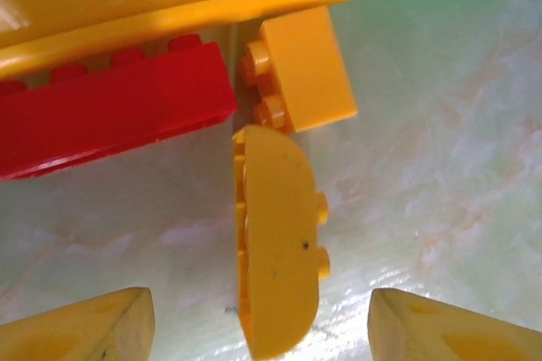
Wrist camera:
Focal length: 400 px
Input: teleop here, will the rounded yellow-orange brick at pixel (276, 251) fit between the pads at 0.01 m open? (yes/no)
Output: No
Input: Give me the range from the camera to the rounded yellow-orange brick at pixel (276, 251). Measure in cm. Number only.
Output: 10.6
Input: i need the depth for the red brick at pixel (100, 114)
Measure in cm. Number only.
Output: 9.9
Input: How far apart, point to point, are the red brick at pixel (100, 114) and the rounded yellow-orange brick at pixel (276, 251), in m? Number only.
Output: 0.058
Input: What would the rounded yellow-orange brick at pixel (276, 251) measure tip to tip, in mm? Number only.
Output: 59
